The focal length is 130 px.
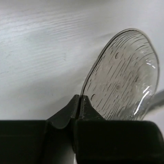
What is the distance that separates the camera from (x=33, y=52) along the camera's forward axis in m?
0.168

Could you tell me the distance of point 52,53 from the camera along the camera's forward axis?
0.574ft

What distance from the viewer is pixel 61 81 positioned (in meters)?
0.188

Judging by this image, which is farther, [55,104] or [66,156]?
[55,104]

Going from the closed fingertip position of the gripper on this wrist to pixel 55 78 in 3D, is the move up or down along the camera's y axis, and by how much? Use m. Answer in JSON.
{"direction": "up", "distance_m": 0.023}

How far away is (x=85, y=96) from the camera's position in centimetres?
13.4

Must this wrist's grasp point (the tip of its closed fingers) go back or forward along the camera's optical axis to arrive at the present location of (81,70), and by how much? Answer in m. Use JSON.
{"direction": "forward", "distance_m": 0.042}

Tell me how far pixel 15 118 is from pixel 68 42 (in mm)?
126

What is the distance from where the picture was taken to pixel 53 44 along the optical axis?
172 mm

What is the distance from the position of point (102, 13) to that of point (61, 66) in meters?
0.090

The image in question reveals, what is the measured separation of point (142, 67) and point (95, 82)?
3.24 inches

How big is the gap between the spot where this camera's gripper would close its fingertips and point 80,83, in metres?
0.050

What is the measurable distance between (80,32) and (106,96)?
0.098 metres

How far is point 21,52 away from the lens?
164mm

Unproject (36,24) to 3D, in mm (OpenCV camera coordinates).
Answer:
(-54, -68, 161)

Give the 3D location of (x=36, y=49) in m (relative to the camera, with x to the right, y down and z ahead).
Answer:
(-0.057, -0.041, 0.168)

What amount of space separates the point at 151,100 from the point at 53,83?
0.184 meters

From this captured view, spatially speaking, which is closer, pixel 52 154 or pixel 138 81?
pixel 52 154

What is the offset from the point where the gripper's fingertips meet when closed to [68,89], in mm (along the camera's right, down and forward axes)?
(-18, -7, 44)

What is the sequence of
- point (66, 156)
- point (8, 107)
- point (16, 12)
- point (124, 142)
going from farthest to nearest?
point (8, 107), point (16, 12), point (66, 156), point (124, 142)

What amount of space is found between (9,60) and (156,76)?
0.232 meters

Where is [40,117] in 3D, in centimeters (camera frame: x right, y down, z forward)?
(-5.9, 5.1, 19.4)

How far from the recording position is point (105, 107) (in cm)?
20.2

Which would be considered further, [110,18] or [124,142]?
[110,18]

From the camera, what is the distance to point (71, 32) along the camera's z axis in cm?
17.5

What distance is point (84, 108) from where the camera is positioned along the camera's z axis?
0.100 metres

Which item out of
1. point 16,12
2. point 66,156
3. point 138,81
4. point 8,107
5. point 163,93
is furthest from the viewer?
point 163,93
